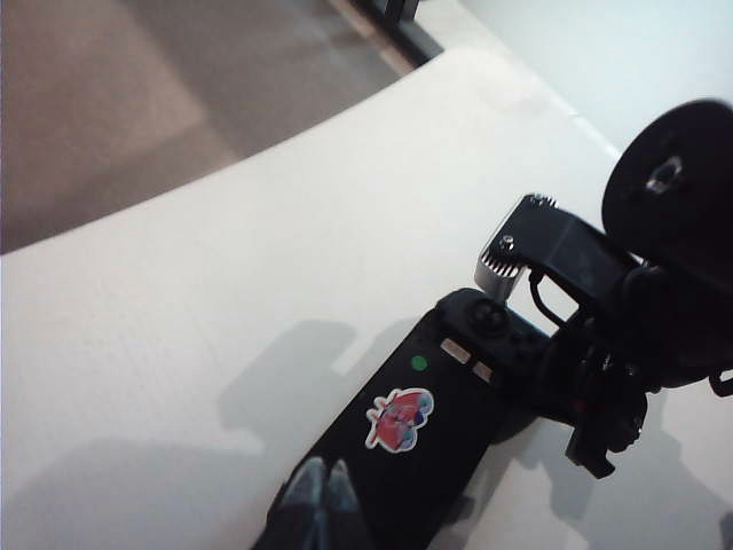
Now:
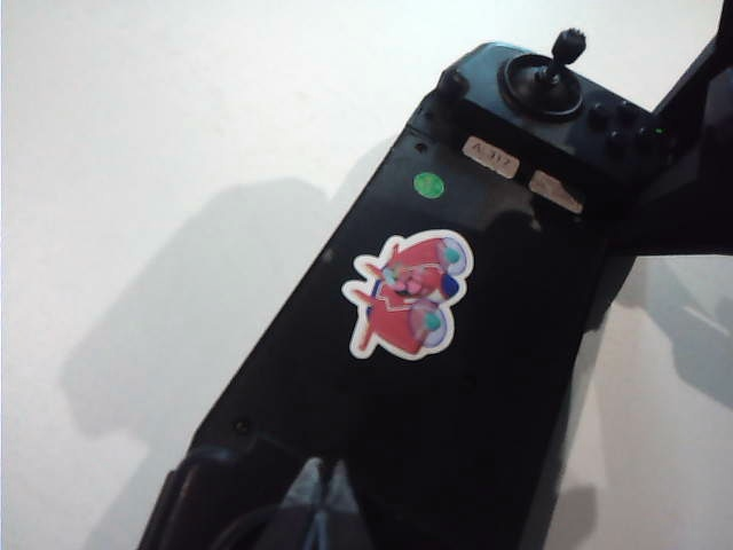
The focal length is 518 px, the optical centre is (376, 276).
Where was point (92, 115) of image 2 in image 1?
[294, 266]
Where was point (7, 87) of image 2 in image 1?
[264, 245]
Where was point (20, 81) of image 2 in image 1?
[270, 244]
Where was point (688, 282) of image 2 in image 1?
hidden
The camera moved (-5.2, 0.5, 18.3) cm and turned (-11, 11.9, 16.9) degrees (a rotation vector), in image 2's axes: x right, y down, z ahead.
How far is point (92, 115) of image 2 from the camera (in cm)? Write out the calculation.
In image 1: (294, 266)
Lens distortion: small
Without the rotation = (294, 266) rotated by (11, -11.9, -16.9) degrees = (162, 206)
Shift in y = 206 - 115 = 91 px
Pixels from centre = 206 - 276 = -70 px
Depth = (focal length * move down - pixels from centre * move ahead) / shift = (518 * 0.5 - (-70) * 18.3) / 91 = (259 - (-1281)) / 91 = 1540 / 91 = 16.9 cm
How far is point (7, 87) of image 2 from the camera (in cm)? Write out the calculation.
In image 1: (264, 245)
Lens distortion: small
Without the rotation = (264, 245) rotated by (11, -11.9, -16.9) degrees = (121, 193)
Shift in x = 121 - 7 = 114 px
Pixels from centre = 121 - 376 = -255 px
Depth = (focal length * move right - pixels from centre * move ahead) / shift = (518 * (-5.2) - (-255) * 18.3) / 114 = (-2693.6 - (-4666.5)) / 114 = 1972.9 / 114 = 17.3 cm
